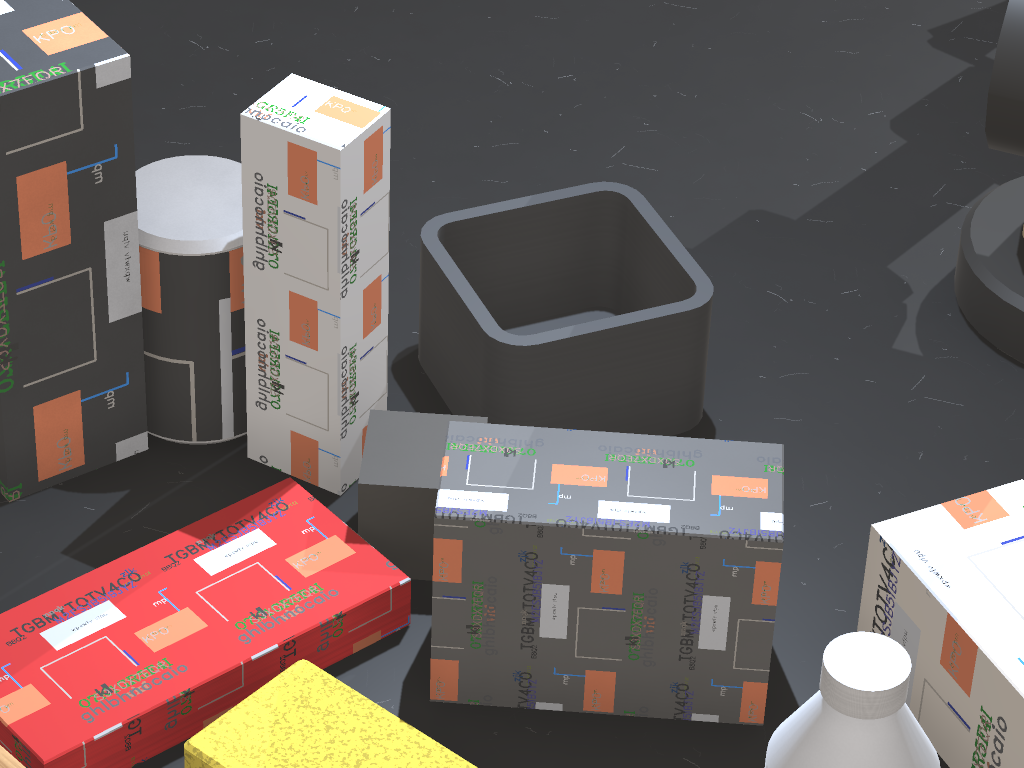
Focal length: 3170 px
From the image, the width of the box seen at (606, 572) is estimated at 0.4 ft.
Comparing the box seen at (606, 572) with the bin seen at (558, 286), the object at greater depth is the bin.
